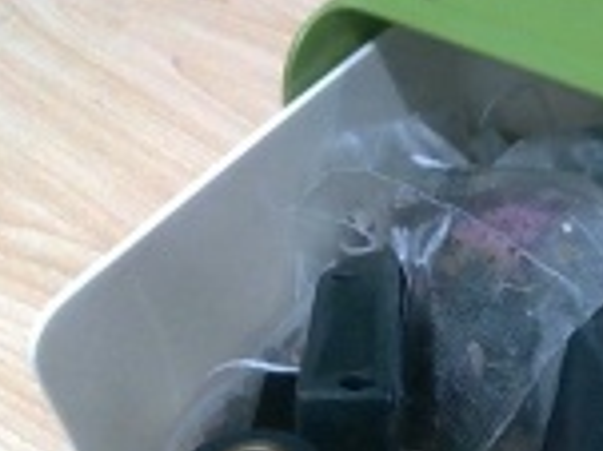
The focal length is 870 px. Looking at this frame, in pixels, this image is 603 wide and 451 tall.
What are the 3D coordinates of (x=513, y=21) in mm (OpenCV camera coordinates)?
(43, -40, 173)

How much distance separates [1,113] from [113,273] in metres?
0.25

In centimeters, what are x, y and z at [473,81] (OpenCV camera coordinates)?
(4.0, -3.3, 19.8)

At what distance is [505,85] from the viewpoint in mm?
189

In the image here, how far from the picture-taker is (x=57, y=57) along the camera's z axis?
0.41m

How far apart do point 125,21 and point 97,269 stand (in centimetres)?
29.5

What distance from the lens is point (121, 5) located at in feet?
1.43

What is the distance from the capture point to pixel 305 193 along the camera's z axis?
0.18 meters

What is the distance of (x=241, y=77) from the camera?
0.39m

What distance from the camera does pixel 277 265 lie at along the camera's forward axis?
0.613ft

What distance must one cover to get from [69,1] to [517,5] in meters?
0.32

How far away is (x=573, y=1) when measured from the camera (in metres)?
0.18

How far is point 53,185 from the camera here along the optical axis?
1.132 feet

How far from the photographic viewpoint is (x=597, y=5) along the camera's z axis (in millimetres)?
175

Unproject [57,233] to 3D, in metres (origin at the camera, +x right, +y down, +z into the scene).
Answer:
(-0.087, 0.004, 0.325)
